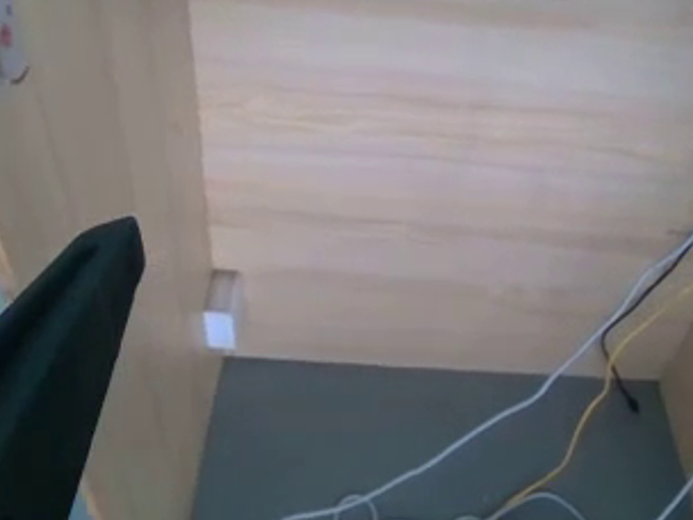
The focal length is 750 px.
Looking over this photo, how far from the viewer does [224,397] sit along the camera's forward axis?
120.5cm

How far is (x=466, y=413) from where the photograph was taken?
1209 mm

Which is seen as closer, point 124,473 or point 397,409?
point 124,473

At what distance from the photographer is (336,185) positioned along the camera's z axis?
39.56 inches

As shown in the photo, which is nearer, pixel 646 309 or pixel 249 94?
pixel 249 94

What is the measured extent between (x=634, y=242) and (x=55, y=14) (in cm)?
82.7

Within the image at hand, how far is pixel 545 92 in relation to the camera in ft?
2.963

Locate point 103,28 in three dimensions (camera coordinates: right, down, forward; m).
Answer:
(-0.175, -0.166, 0.574)

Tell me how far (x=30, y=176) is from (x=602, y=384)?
1.029 m

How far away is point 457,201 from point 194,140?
0.344m

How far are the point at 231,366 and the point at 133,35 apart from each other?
27.47 inches

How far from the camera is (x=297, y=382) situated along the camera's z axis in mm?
1232

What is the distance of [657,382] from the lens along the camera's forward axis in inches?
49.56

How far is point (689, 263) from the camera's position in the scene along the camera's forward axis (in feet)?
3.548

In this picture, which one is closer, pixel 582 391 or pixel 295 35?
pixel 295 35

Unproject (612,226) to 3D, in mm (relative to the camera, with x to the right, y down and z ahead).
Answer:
(361, -42, 1042)

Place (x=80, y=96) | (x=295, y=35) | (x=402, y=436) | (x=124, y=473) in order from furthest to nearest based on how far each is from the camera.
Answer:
(x=402, y=436), (x=295, y=35), (x=124, y=473), (x=80, y=96)

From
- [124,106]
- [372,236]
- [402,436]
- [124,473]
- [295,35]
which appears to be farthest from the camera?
[402,436]

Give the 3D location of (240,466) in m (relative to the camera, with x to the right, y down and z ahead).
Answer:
(-0.154, 0.306, 1.136)

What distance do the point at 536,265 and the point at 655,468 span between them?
37.6 cm

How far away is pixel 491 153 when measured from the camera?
96.7cm

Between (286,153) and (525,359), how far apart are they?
54.1cm

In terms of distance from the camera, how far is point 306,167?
0.988m
